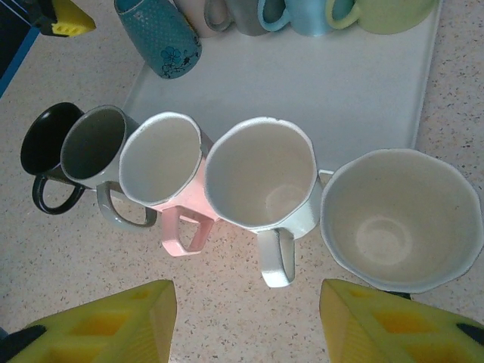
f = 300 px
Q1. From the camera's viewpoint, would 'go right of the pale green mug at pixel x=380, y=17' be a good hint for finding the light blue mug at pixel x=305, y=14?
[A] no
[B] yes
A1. [A]

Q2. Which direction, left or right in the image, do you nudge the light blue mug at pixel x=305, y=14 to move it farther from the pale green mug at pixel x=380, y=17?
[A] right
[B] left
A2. [B]

